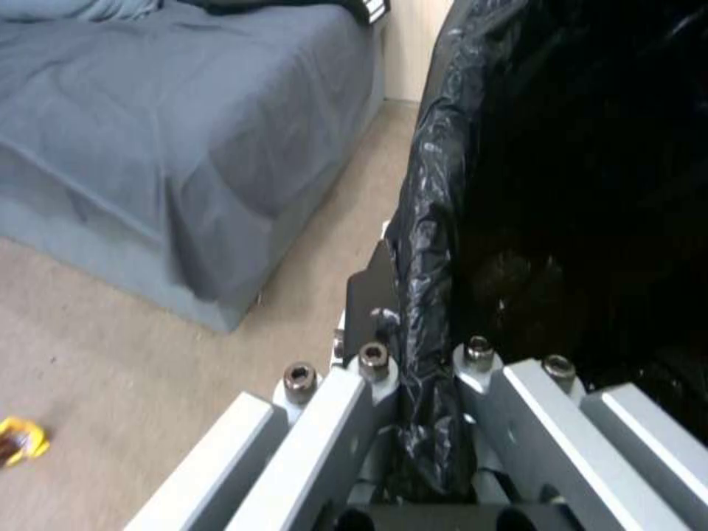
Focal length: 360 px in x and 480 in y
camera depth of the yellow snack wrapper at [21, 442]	0.560 m
